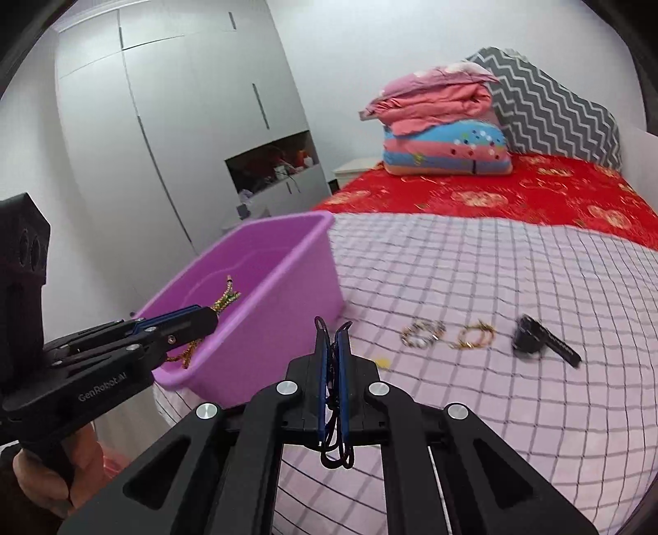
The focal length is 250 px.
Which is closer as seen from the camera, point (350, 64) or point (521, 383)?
point (521, 383)

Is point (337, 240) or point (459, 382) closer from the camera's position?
point (459, 382)

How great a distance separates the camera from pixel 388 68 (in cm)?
143.5

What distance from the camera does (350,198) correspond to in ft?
3.50

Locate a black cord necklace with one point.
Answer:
[335,448]

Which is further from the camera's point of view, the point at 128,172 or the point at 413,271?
the point at 128,172

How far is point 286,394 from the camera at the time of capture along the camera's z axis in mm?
76

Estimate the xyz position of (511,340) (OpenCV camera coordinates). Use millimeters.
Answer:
(293, 97, 324)

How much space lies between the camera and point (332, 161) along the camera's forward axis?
2.35 metres

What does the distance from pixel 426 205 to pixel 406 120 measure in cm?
50.8

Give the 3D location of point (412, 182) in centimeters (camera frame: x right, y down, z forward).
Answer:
(38.6, -46.4, 108.4)

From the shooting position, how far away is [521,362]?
11.36 inches

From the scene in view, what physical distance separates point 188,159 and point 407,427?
1873 mm

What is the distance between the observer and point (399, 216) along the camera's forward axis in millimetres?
782

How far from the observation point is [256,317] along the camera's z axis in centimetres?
27.7

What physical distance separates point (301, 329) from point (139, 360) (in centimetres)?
29.2

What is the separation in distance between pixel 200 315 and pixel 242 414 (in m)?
0.10

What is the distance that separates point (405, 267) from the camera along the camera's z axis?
55.6 cm
